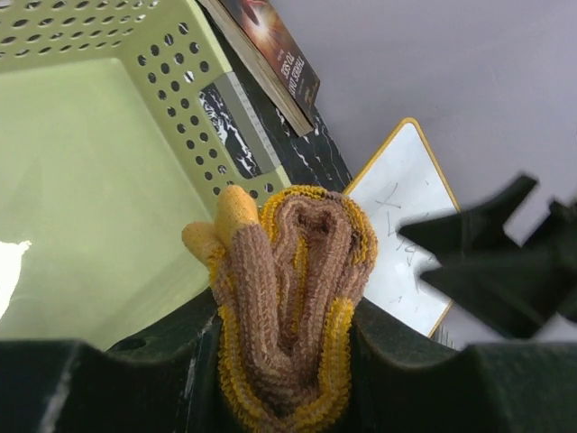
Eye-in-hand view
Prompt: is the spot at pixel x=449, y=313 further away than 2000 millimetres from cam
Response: no

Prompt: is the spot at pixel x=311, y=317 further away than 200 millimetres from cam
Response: no

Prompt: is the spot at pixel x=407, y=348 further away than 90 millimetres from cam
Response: no

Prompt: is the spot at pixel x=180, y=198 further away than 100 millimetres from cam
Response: yes

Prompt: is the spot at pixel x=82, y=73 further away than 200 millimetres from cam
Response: yes

